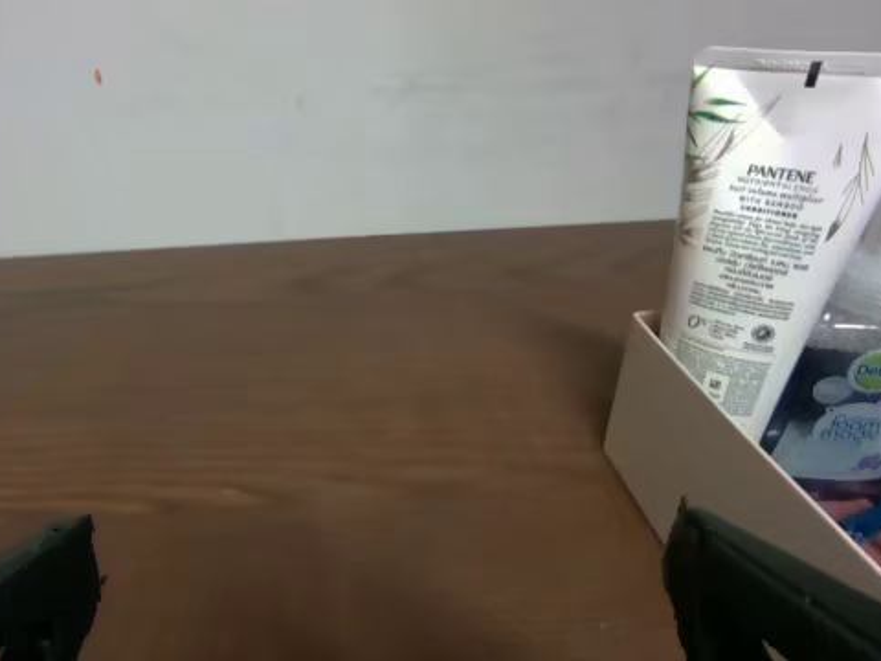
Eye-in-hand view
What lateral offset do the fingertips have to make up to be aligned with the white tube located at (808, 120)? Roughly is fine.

right by 16 centimetres

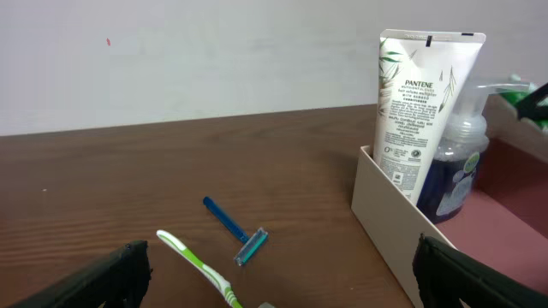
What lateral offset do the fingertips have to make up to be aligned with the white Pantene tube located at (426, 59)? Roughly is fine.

right by 12 centimetres

